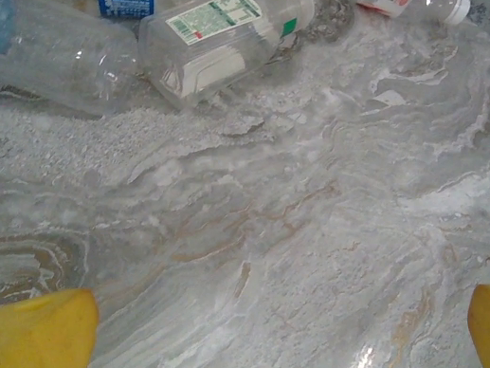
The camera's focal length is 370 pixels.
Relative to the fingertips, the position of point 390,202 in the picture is higher.
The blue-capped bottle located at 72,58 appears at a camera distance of 23.8 cm.
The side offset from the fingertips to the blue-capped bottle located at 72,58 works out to 13.5 cm left.
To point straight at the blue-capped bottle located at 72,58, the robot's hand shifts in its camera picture up.
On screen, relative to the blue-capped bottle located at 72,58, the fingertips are lower.
